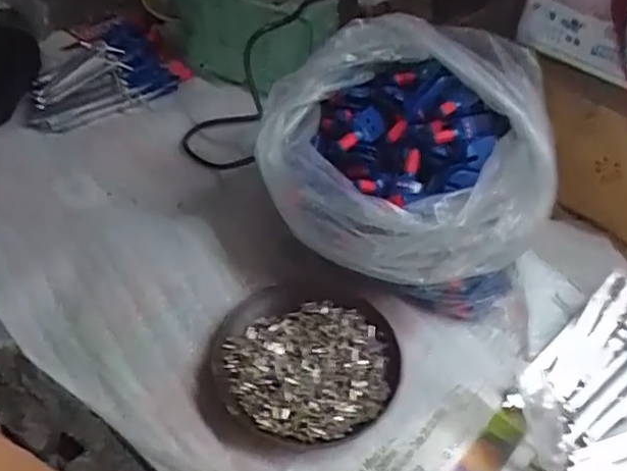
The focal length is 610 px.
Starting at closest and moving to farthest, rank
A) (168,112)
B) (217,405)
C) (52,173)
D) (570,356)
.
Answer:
(217,405) → (570,356) → (52,173) → (168,112)

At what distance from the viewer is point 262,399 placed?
37.4cm

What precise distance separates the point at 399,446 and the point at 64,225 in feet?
0.931

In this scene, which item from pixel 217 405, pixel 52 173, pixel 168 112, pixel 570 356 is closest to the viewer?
pixel 217 405

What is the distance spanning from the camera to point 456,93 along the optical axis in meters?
0.427

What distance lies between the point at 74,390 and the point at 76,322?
4.8 cm

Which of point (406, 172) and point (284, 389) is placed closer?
point (284, 389)

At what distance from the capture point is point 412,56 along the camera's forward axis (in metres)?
0.452

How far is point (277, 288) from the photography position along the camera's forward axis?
0.425 metres

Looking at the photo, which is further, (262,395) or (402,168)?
(402,168)

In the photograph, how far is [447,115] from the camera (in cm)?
42.3

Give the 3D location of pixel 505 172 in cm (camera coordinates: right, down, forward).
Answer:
(12.3, -4.0, 39.5)

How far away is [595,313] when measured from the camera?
43.1cm

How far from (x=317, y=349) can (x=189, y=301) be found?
0.092 metres

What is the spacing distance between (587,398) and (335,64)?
0.285 meters

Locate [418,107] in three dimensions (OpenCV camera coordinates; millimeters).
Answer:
(74, -90, 433)

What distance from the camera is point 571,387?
396mm

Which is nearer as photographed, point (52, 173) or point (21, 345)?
point (21, 345)

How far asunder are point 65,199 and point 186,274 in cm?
14.3

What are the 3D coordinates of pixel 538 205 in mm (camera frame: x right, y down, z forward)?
(149, -20, 408)

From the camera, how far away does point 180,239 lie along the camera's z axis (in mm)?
441

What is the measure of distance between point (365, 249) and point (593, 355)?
0.170 meters

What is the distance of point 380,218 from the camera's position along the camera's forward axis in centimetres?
37.9
